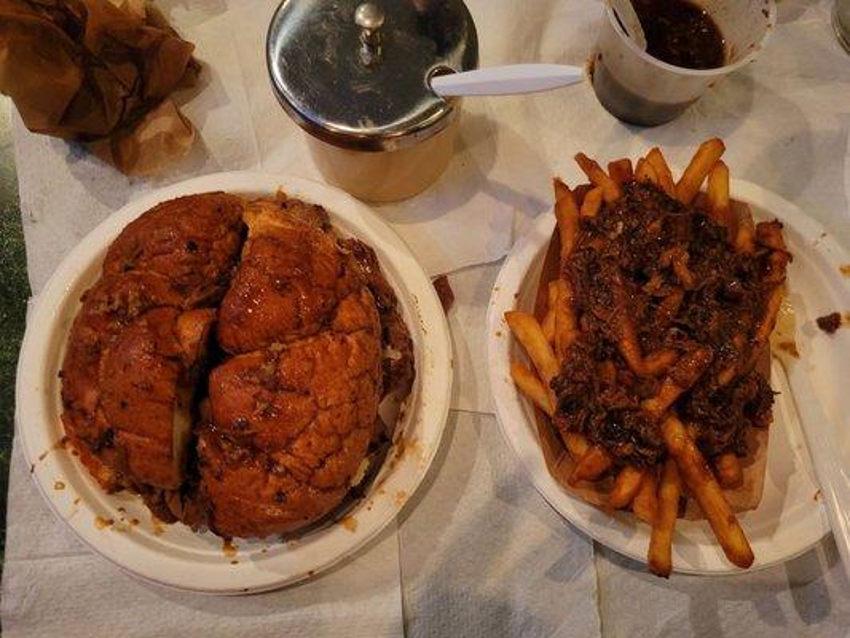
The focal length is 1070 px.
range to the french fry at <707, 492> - 513 mm
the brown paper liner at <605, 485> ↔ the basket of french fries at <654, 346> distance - 79 mm
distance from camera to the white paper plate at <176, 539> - 576 mm
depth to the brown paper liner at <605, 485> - 553 mm
